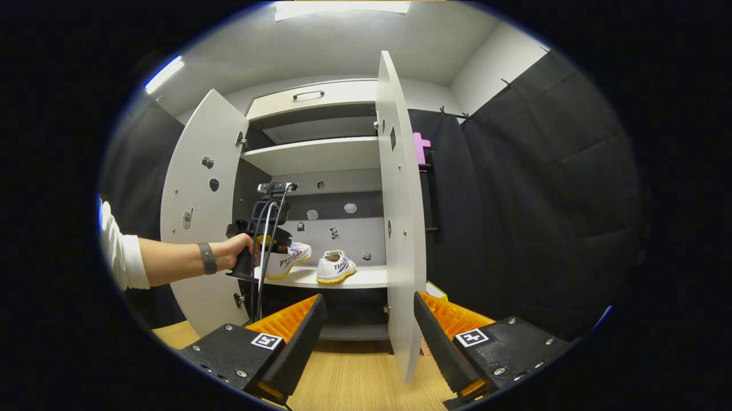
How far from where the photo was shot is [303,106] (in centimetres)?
52.6

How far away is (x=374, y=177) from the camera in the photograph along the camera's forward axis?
768mm

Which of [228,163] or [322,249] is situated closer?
[228,163]

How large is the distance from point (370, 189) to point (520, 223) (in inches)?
30.92

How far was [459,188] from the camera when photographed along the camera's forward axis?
3.200ft

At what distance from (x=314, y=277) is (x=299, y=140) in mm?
681

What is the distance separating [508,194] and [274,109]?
3.900 feet

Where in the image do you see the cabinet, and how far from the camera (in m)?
(319,114), 0.584 m

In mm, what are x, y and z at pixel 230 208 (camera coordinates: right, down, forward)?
(-429, -4, 460)

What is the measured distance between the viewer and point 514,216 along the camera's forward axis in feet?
2.389

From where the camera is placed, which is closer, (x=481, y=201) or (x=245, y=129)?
(x=245, y=129)

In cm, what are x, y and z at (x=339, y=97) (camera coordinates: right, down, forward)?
(-9.6, -45.8, 53.5)

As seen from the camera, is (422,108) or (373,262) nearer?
(373,262)

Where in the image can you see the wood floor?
(349, 379)

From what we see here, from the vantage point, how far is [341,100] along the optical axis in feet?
1.745

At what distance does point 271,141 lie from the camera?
0.726 meters

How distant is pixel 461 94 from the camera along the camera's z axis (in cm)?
154.1

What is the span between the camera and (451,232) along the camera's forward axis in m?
0.928

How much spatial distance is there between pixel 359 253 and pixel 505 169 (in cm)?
92.6
